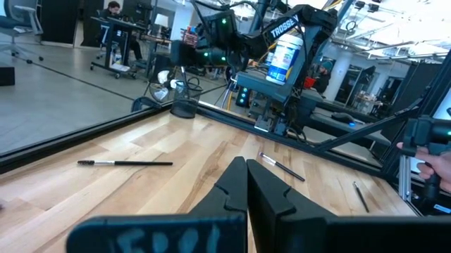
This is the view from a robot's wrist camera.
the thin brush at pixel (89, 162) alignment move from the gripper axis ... Left 20 centimeters, down 10 centimeters
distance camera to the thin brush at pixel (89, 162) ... 31 centimeters
